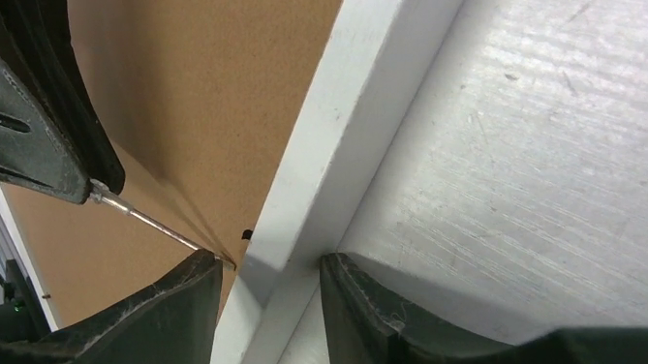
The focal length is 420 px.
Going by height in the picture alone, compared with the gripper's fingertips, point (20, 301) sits lower.
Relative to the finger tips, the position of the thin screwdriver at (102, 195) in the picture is higher.
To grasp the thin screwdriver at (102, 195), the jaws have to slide left.
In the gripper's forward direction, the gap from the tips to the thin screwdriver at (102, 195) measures 4 cm.
